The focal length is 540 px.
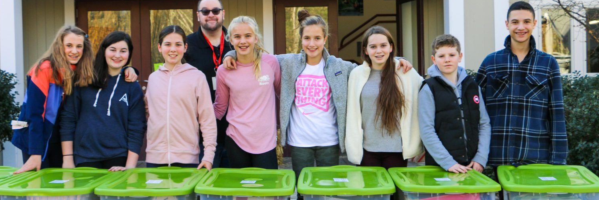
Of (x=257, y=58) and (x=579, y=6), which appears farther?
(x=579, y=6)

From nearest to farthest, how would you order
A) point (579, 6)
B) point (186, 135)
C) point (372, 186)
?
point (372, 186)
point (186, 135)
point (579, 6)

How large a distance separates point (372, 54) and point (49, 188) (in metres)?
1.88

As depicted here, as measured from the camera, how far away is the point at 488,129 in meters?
3.11

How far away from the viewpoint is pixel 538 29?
6142mm

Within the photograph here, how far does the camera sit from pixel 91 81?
312 centimetres

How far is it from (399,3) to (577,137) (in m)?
3.37

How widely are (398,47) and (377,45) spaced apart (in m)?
4.38

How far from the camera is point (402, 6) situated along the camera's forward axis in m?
7.19

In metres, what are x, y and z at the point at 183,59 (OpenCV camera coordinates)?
(-0.77, -0.27, 3.58)

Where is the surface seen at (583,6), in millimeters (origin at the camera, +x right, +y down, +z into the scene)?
(3020, -996, 5724)

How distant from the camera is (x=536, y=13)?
6.12m

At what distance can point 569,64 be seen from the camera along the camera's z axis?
6281 mm

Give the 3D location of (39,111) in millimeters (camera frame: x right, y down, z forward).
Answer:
(-1447, 62, 2994)

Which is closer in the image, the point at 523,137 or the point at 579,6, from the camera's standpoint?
the point at 523,137

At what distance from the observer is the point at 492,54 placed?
3260mm

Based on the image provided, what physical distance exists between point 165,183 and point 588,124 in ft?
11.1

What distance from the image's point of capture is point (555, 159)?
10.2 ft

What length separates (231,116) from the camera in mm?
3250

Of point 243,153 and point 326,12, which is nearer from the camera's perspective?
point 243,153

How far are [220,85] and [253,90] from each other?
228 millimetres

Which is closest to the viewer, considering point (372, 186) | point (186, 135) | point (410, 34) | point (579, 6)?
point (372, 186)

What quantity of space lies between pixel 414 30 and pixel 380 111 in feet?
13.9
